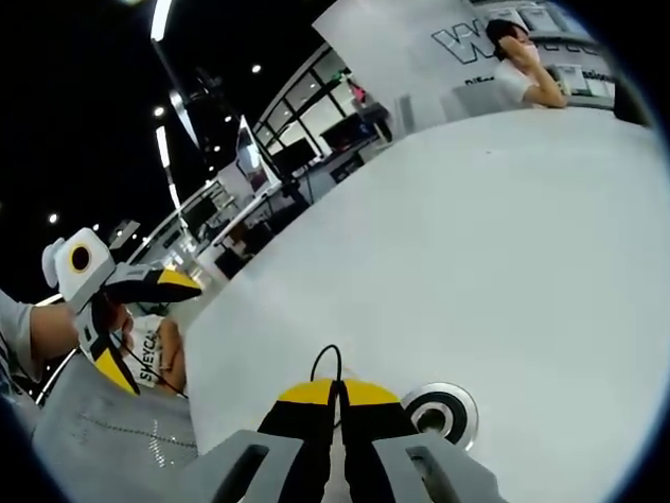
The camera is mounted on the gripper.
> Depth of point (222, 423) from the viewer? Tell me briefly.
About 5.8 in from the camera.
> Tell me the distance from the viewpoint to point (387, 370). Answer in a sentence.
I'd estimate 4.9 in.
> how much behind point (443, 365) is point (330, 325)
Tell me briefly.
by 3.4 in
> Would point (229, 304) be more than 11 in from the camera in this shot? (yes/no)
yes
